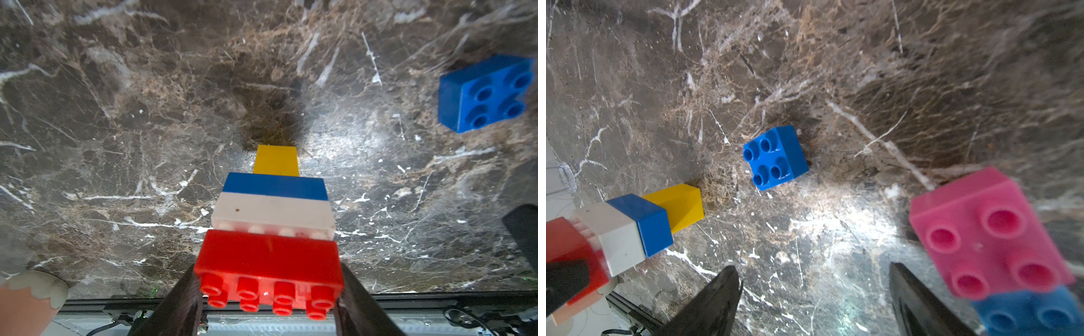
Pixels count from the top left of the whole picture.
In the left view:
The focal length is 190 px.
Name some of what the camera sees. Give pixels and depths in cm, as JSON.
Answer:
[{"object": "red brick", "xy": [268, 259], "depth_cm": 8.3}]

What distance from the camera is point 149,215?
21.9cm

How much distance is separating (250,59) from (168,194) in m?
0.151

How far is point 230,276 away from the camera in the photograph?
0.080m

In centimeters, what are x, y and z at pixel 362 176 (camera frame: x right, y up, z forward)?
(8.5, -0.6, 16.9)

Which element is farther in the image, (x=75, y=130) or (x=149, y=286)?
(x=149, y=286)

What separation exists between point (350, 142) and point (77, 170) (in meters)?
0.261

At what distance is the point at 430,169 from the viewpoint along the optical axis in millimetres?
160

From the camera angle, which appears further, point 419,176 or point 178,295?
point 419,176

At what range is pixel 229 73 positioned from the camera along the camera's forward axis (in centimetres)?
13.1

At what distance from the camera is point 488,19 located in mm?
106

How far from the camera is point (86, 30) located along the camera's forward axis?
123 mm

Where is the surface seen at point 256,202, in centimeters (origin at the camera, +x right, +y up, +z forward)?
(-0.6, -1.7, 10.5)

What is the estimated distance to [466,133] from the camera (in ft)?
0.466

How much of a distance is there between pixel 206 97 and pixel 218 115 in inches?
0.57

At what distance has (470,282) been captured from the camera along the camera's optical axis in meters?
0.247

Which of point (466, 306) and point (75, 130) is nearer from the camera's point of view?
point (75, 130)

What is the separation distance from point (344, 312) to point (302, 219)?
4.1 centimetres
